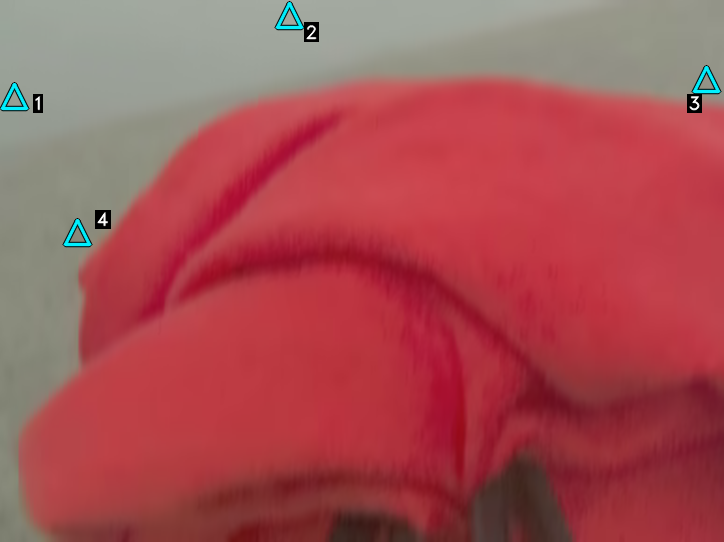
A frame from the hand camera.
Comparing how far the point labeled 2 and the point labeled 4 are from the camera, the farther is the point labeled 2.
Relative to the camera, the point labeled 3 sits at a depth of 15.8 inches.
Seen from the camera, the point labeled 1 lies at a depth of 19.6 inches.
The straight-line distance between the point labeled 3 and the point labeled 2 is 10.0 inches.
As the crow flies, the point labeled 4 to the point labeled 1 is 8.9 inches.
